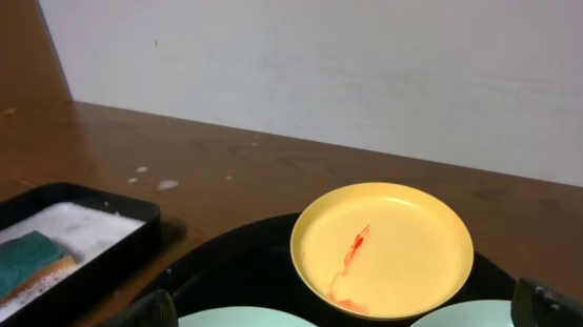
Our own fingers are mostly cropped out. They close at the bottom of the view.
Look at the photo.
Q1. What lateral correction lines the TCP up with the yellow plate seen at (382, 249)?
A1. 0.049 metres to the right

Q2. What lateral correction lines the TCP up with the tray seen at (227, 274)?
A2. 0.107 metres to the left

Q3. How far should I advance the hand so its fingertips are level with the yellow plate seen at (382, 249)?
A3. Approx. 0.225 metres

